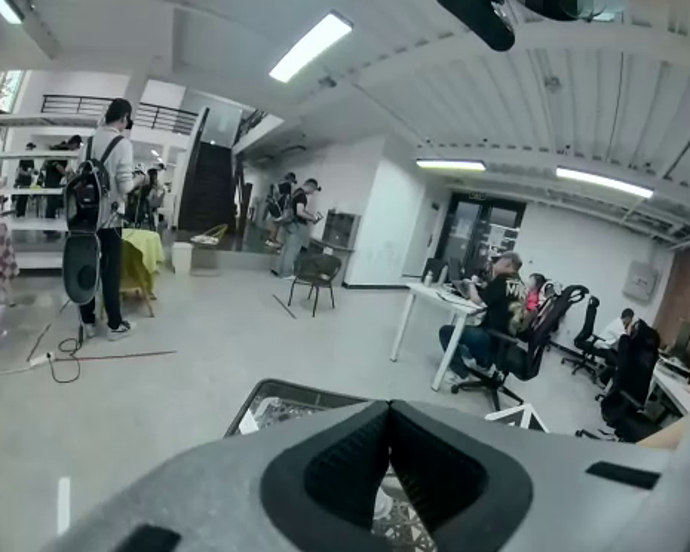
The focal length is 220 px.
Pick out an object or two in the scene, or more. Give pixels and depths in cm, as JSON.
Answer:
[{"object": "lattice", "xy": [266, 402], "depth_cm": 52.4}]

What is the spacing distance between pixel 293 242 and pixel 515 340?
3350 millimetres

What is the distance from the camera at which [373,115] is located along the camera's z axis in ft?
9.833

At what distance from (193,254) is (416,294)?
326.4 centimetres

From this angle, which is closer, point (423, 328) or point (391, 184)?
point (423, 328)

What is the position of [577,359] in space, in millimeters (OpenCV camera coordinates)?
(3906, 1402, 2405)

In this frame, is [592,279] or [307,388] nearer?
[307,388]

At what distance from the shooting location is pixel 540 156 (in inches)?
84.25

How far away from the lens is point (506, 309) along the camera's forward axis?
4.575 ft

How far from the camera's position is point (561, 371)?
2098mm

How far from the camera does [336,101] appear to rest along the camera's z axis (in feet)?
9.360

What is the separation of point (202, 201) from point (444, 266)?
6.536 m

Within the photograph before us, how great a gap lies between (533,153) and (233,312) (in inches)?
166.17

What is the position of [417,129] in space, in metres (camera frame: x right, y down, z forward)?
(1.057, -2.326, 3.074)

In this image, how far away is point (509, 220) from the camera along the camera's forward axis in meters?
3.681

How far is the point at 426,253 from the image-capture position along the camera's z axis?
4806 millimetres

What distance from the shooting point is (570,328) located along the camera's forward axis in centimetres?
273.6

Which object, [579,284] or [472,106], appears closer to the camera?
[472,106]
